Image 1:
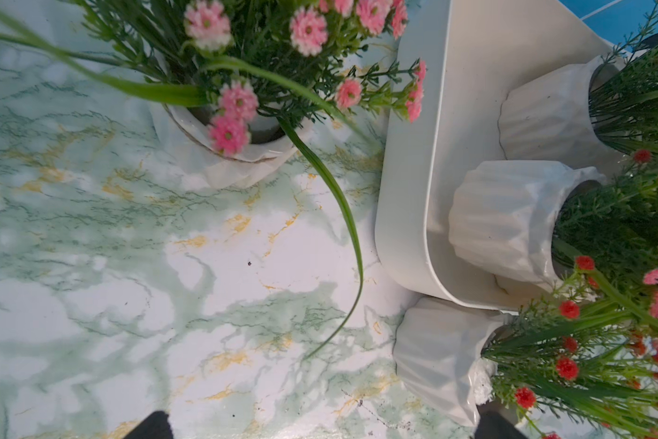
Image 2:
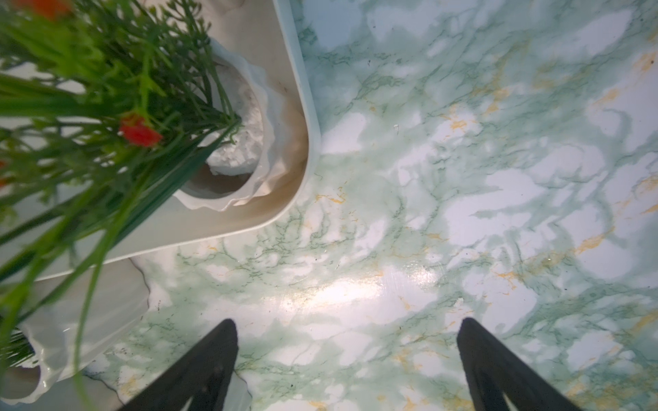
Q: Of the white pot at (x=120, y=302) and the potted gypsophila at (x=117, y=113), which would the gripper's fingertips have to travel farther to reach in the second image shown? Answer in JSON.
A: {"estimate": "white pot"}
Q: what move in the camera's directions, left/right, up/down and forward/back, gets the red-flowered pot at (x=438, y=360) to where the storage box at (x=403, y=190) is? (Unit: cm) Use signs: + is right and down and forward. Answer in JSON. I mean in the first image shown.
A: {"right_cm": -2.9, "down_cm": -12.0, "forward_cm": -0.7}
